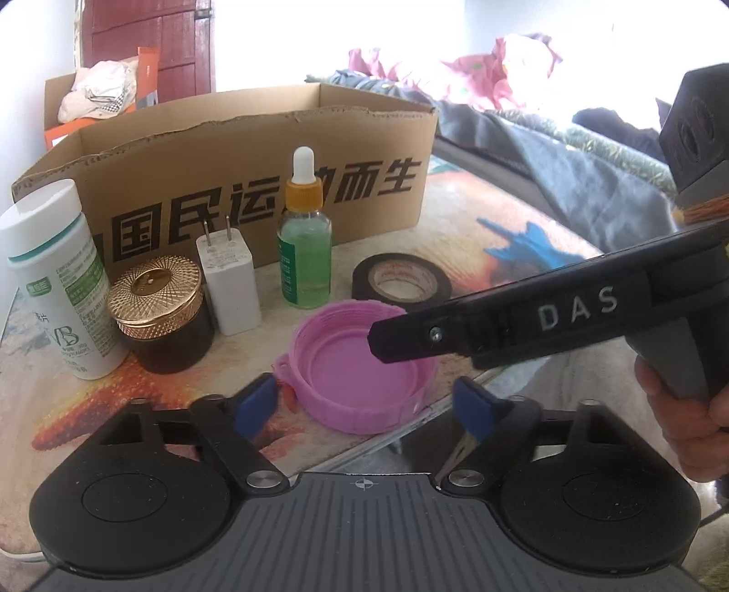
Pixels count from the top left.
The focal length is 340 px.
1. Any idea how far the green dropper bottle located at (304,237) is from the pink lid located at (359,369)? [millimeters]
roughly 72 mm
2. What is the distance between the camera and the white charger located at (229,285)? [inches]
roughly 6.4 in
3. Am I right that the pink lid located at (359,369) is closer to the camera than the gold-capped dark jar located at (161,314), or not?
nope
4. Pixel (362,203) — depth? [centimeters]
roughly 24.4 cm
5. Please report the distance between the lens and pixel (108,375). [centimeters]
roughly 14.7 cm
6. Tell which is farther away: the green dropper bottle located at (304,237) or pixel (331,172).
pixel (331,172)
